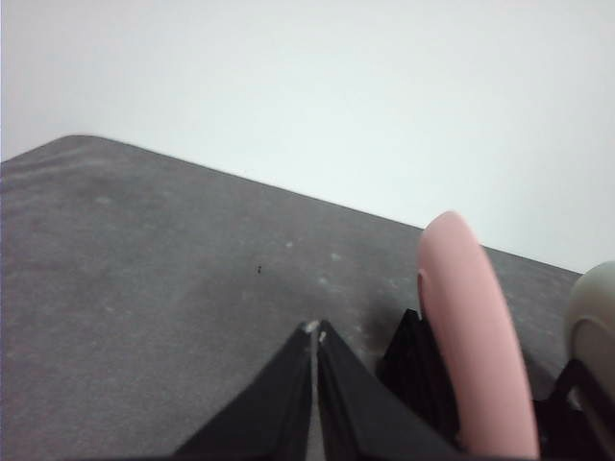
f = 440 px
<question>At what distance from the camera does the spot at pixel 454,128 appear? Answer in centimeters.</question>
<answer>About 69.7 cm</answer>
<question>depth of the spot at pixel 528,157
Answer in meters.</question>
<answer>About 0.713 m</answer>
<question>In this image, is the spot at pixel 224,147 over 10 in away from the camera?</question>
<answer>Yes</answer>
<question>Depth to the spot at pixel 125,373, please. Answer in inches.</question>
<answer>About 13.0 in</answer>
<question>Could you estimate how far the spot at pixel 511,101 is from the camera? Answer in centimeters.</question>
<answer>About 67.3 cm</answer>
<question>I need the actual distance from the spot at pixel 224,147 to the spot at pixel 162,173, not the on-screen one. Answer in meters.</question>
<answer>About 0.110 m</answer>
